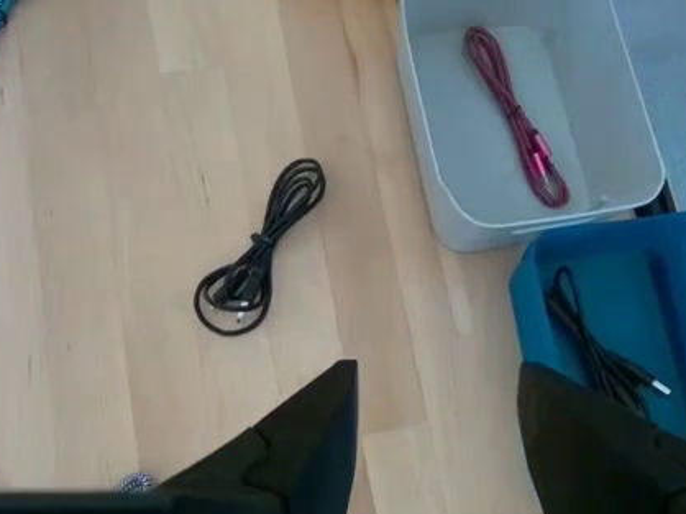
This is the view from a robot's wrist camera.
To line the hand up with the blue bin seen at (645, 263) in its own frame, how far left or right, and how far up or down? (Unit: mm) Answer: 178 right / 63 down
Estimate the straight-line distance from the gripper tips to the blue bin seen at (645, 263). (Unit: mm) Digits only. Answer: 341
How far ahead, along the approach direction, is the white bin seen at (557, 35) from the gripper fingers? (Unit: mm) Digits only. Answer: 355
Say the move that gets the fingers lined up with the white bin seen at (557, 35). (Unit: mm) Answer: 115 right / 98 up
